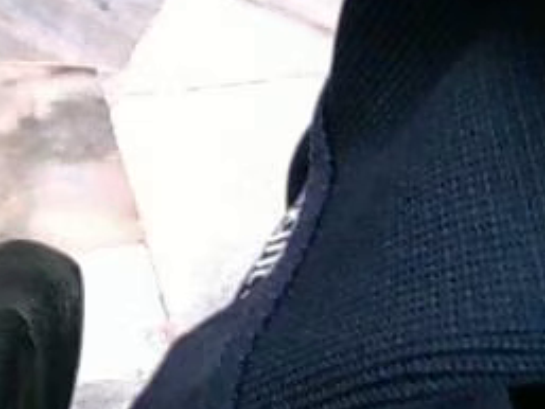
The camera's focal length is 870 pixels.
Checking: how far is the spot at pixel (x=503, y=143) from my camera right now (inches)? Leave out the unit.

2.6

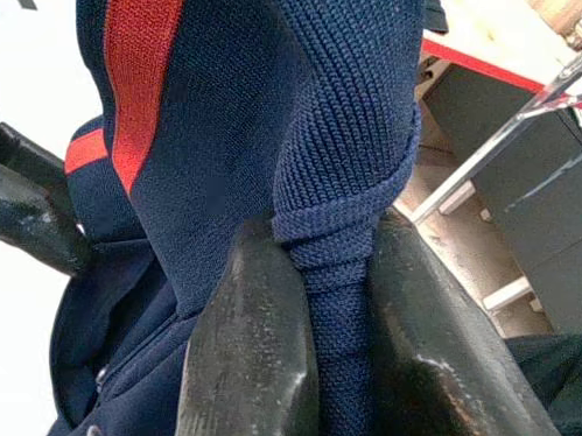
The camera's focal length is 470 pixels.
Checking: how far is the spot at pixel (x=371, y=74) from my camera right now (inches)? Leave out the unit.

2.6

